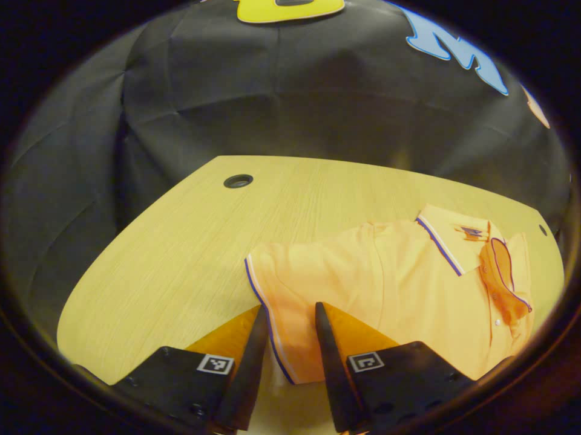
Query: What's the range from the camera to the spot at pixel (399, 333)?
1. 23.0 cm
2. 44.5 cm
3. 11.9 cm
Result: 3
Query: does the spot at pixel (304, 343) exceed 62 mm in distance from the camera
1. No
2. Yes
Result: 2
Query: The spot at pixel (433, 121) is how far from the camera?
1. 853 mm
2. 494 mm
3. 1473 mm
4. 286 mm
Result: 4
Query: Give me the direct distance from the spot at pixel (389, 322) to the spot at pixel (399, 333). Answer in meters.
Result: 0.018 m
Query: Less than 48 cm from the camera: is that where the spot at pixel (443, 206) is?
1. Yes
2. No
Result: 1
